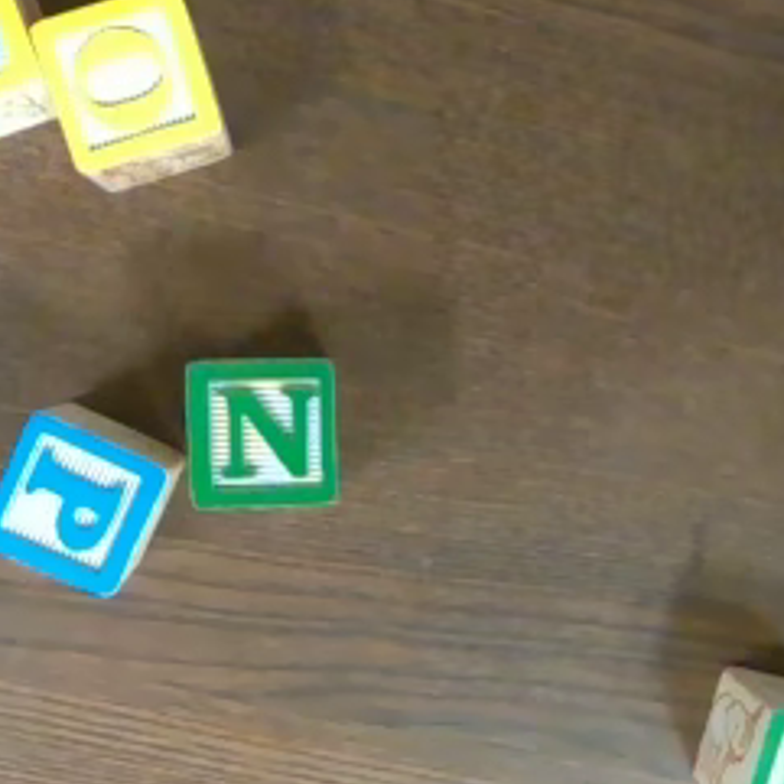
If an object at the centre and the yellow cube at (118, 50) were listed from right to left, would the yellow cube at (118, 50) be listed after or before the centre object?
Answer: After
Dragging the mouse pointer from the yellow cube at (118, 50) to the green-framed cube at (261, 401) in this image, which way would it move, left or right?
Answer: Right
